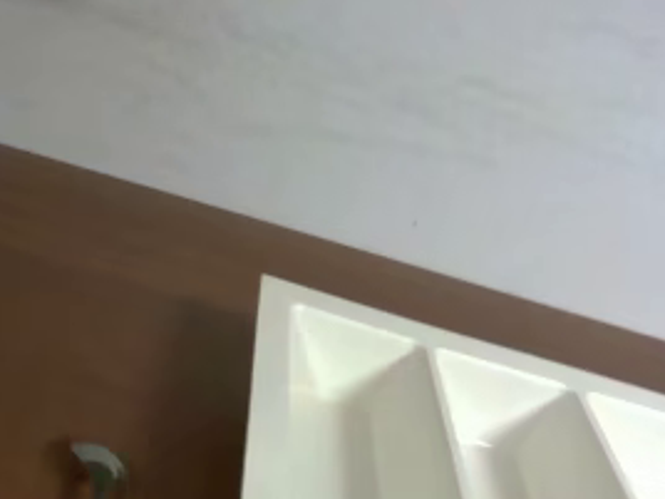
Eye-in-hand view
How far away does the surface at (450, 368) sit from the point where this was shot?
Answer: 0.448 m
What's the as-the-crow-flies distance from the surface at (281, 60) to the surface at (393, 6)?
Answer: 0.081 m
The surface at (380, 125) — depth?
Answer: 0.608 m
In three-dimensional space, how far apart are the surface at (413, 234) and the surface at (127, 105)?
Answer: 0.237 m
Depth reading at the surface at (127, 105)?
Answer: 0.587 m
